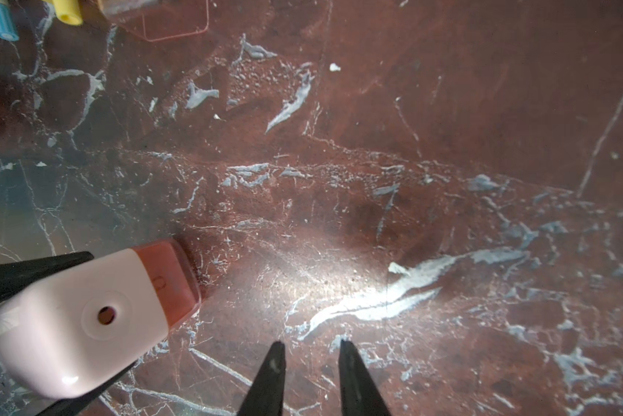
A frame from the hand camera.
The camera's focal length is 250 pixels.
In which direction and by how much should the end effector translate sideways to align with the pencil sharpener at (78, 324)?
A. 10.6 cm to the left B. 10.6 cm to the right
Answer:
A
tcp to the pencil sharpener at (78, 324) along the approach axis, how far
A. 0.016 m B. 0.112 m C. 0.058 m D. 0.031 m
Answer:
A
